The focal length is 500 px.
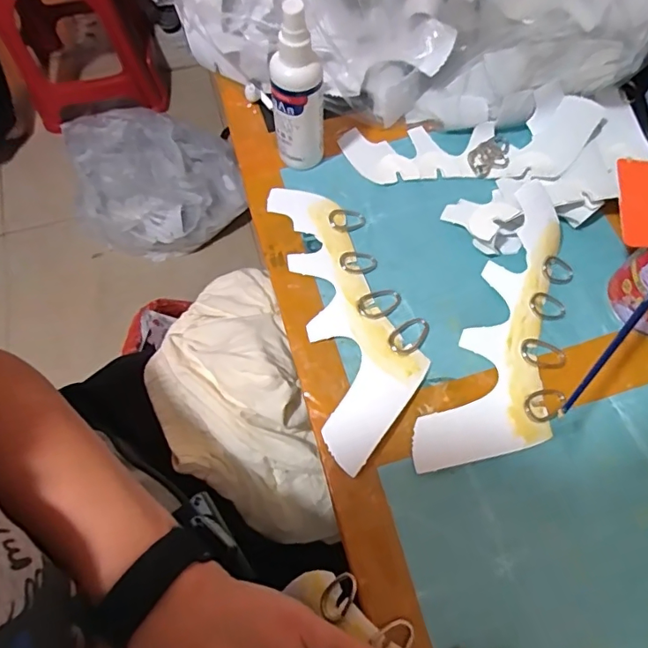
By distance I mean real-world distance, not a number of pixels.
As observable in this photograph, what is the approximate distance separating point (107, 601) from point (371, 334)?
22.4 cm

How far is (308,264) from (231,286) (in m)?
0.176

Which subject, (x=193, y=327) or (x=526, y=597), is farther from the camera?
(x=193, y=327)

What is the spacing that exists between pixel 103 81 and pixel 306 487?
3.765ft

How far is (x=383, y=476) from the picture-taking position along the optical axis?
0.328 meters

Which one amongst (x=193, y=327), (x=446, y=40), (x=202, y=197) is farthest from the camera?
(x=202, y=197)

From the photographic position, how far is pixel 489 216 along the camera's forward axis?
376 mm

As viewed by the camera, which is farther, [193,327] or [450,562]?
[193,327]

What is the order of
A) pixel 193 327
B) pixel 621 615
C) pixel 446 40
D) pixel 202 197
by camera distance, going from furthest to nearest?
pixel 202 197
pixel 193 327
pixel 446 40
pixel 621 615

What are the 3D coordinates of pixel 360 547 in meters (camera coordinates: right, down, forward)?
(0.023, 0.140, 0.315)

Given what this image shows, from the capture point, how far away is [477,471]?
324 millimetres

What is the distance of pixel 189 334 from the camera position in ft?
1.676

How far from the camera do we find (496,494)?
318 mm

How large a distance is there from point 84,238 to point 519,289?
44.01 inches

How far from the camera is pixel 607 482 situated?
1.047ft

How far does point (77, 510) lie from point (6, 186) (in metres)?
1.262

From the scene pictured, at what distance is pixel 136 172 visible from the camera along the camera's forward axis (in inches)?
44.52

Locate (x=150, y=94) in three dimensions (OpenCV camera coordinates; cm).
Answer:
(-43.9, -58.4, 127.8)

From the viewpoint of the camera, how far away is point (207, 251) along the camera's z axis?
47.86 inches

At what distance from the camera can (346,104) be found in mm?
454

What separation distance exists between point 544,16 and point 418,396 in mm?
308

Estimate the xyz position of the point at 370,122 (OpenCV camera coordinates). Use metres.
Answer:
(0.043, -0.181, 0.442)

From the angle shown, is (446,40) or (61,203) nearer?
(446,40)
